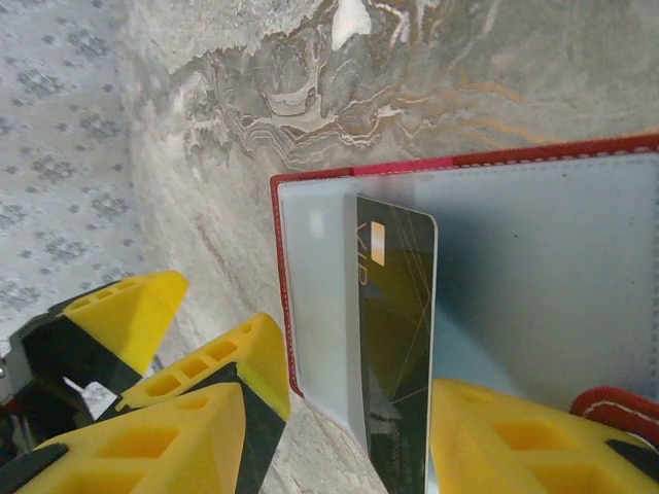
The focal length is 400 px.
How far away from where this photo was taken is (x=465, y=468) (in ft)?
0.227

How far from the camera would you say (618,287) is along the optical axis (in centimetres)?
7.2

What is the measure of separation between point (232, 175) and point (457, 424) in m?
0.201

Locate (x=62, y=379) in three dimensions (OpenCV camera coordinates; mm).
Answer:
(-131, 64, 194)

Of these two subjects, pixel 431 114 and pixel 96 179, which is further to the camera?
pixel 96 179

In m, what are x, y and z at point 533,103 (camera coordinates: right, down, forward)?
(0.044, -0.031, 0.086)

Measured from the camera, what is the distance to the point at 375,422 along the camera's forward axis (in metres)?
0.117

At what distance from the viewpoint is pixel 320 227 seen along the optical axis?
147 mm

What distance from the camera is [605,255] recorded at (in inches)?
2.89

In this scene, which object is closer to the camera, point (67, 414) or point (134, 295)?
point (67, 414)

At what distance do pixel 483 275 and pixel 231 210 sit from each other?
0.186m

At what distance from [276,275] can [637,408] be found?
0.160 meters

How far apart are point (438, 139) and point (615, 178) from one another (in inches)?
1.82

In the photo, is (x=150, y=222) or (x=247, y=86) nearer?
(x=247, y=86)

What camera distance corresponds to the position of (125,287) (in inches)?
9.17

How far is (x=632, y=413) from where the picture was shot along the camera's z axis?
72 mm

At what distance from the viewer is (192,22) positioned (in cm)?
26.6

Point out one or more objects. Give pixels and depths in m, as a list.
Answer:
- red wallet (546,257): 0.082 m
